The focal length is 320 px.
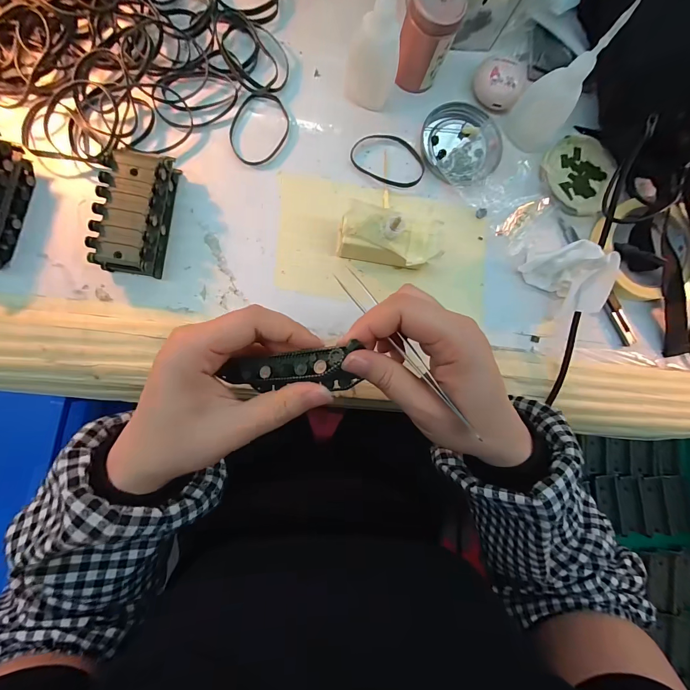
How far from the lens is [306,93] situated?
0.302 meters

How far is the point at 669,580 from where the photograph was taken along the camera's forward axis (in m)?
0.536

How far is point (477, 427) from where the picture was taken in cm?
17.9

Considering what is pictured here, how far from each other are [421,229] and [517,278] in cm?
11.3

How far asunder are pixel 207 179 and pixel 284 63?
13.3cm

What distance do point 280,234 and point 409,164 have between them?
141mm

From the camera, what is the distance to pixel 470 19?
0.993 feet

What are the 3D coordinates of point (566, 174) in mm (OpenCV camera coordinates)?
(224, -172, 327)

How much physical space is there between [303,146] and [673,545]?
82.3 cm

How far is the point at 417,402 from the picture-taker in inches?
7.27

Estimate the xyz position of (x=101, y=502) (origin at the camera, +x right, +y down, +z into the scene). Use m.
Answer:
(-0.128, 0.083, 0.170)

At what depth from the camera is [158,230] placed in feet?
0.837

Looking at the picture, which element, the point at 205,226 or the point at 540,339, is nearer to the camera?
the point at 205,226

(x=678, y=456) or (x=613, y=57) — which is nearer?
(x=613, y=57)

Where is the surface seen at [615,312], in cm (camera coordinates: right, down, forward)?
(26.3, -3.1, 31.5)

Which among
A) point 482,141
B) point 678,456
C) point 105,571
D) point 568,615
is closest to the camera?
point 105,571

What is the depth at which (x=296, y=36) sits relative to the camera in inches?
12.06

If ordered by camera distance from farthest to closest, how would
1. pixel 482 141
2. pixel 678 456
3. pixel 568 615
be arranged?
pixel 678 456
pixel 482 141
pixel 568 615

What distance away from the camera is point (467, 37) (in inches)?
12.74

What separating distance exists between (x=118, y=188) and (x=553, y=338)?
392mm

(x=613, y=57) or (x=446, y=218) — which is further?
(x=613, y=57)

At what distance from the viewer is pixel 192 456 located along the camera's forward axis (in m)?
0.173

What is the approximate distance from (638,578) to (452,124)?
0.422m
